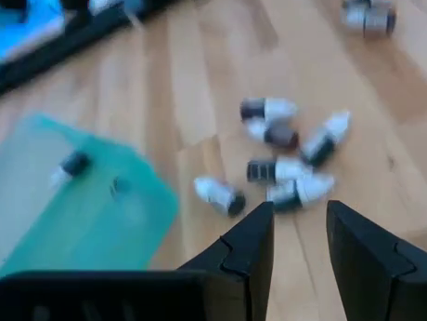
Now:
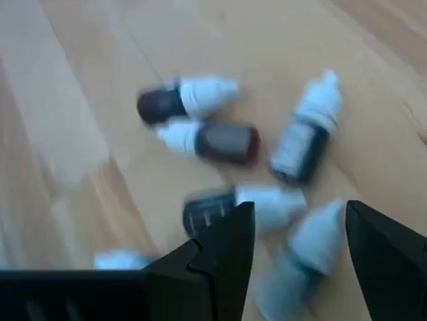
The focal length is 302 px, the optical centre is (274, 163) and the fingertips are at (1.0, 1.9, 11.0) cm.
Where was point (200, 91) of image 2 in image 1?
[275, 107]
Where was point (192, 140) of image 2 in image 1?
[263, 132]
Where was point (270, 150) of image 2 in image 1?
[302, 145]
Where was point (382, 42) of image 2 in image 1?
[382, 102]
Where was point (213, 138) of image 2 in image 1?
[274, 131]
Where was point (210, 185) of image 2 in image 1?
[265, 156]
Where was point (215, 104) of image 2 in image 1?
[281, 116]
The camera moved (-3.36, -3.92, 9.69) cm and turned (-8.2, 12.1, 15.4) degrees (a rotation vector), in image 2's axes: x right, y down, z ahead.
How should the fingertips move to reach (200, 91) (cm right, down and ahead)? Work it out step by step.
Same point in image 1: (275, 107)
Lens distortion: small
Without the rotation = (275, 107) rotated by (8.2, -12.1, -15.4) degrees = (188, 70)
Parallax in y = 70 − 91 = -21 px
Pixels from centre = 70 − 163 = -93 px
Depth = (focal length × move down − pixels from centre × move ahead) ÷ parallax = (302 × (-3.92) − (-93) × 9.69) ÷ (-21) = (-1183.84 − (-901.17)) ÷ (-21) = -282.67 ÷ (-21) = 13.5 cm
Right of the camera = (x − centre x) × depth ÷ focal length = (200 − 274) × 13.5 ÷ 302 = -3.3 cm
Down from the camera = (y − centre y) × depth ÷ focal length = (91 − 163) × 13.5 ÷ 302 = -3.2 cm
Offset = (right, down, depth) − fingertips = (-3.3, -3.2, 13.5) − (1.0, 1.9, 11.0) = (-4.3, -5.1, 2.5) cm
Between the fingers? no
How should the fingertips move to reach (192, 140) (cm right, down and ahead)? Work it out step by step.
Same point in image 1: (263, 132)
Lens distortion: small
Without the rotation = (263, 132) rotated by (8.2, -12.1, -15.4) degrees = (183, 99)
Parallax in y = 99 − 140 = -41 px
Pixels from centre = 99 − 163 = -64 px
Depth = (focal length × move down − pixels from centre × move ahead) ÷ parallax = (302 × (-3.92) − (-64) × 9.69) ÷ (-41) = (-1183.84 − (-620.16)) ÷ (-41) = -563.68 ÷ (-41) = 13.7 cm
Right of the camera = (x − centre x) × depth ÷ focal length = (192 − 274) × 13.7 ÷ 302 = -3.7 cm
Down from the camera = (y − centre y) × depth ÷ focal length = (140 − 163) × 13.7 ÷ 302 = -1.0 cm
Offset = (right, down, depth) − fingertips = (-3.7, -1.0, 13.7) − (1.0, 1.9, 11.0) = (-4.7, -2.9, 2.7) cm
Between the fingers? no
